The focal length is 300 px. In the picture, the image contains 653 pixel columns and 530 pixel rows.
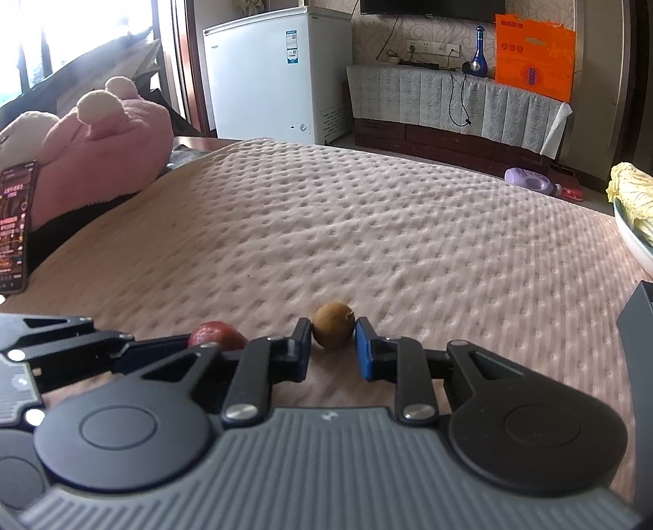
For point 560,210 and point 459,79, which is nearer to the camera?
point 560,210

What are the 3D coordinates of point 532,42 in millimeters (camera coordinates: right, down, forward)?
(935, -969, 915)

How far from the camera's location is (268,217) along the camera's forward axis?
0.28 m

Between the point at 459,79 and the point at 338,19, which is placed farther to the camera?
the point at 338,19

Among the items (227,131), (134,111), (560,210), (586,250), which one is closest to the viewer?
(586,250)

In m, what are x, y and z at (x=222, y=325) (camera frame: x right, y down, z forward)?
(-0.059, 0.041, 0.153)

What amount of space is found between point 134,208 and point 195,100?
199.9 cm

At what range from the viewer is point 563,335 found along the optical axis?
156 millimetres

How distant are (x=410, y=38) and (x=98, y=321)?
2096 mm

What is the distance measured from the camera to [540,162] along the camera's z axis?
1.24m

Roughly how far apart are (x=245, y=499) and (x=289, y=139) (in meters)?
1.85

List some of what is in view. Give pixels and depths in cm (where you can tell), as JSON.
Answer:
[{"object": "white freezer", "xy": [277, 73], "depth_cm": 148.5}, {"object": "pink plush toy", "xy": [102, 151], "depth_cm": 26.7}, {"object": "small brown fruit", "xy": [333, 324], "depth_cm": 14.4}, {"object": "red fruit", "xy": [214, 334], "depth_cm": 14.6}, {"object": "phone", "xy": [14, 228]}]

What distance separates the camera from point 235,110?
5.813 ft

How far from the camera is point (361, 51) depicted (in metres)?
1.75

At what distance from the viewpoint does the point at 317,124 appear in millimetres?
1620

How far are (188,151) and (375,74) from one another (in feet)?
4.46

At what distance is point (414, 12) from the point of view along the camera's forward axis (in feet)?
4.53

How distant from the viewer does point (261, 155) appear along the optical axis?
426 millimetres
